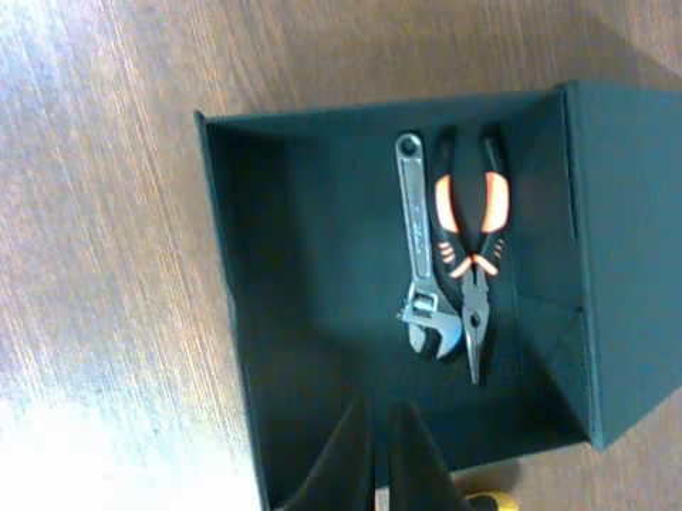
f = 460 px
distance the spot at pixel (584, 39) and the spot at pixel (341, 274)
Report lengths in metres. About 0.238 metres apart.
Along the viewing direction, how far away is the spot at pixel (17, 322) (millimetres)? Depth: 290 millimetres.
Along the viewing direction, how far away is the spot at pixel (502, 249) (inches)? Maybe 12.1 inches.
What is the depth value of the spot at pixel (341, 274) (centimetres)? It's about 30.4 centimetres away.
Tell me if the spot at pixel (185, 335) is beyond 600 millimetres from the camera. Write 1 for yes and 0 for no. 0
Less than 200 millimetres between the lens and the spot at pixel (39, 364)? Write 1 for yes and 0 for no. 0
